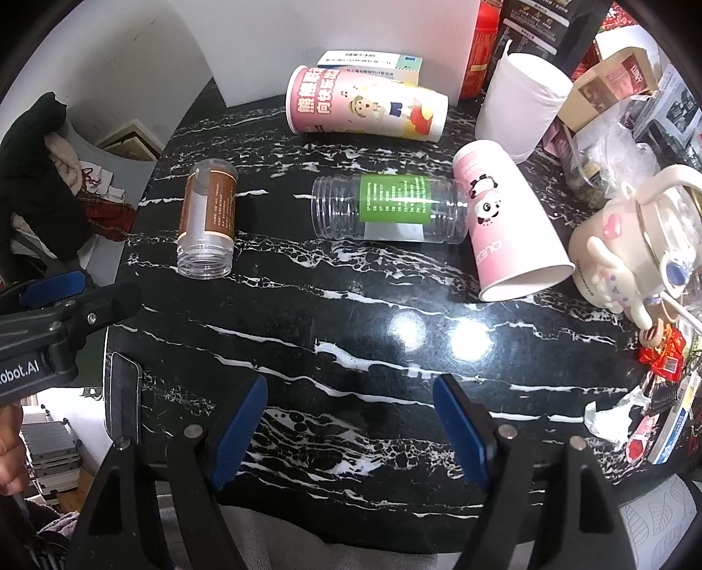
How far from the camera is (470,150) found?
0.201m

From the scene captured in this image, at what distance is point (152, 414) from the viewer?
25.1 centimetres

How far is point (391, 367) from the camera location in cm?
23.3

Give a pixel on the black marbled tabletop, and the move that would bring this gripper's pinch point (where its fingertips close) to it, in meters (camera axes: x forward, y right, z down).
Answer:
(351, 334), offset (0.112, 0.001, -0.009)

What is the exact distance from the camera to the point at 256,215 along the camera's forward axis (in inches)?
10.79

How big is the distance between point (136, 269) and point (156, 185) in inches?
5.43

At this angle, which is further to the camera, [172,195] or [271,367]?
[172,195]

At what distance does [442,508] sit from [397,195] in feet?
0.973

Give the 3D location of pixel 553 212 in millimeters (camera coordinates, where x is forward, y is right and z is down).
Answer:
(236, 239, -107)

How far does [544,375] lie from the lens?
212 mm

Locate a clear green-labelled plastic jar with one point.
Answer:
(389,214)

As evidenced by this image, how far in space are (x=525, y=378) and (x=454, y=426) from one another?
7.19 inches

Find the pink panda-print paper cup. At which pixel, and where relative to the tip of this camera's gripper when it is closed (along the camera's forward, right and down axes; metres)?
(503, 232), offset (0.041, 0.112, -0.088)

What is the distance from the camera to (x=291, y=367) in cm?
24.3

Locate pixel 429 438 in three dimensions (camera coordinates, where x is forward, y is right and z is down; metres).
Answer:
(0.217, 0.073, 0.124)

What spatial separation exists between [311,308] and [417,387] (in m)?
0.121

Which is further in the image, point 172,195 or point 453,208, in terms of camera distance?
point 172,195

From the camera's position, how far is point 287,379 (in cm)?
24.1

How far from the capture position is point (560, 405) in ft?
0.665

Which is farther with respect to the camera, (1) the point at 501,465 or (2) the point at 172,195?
(2) the point at 172,195
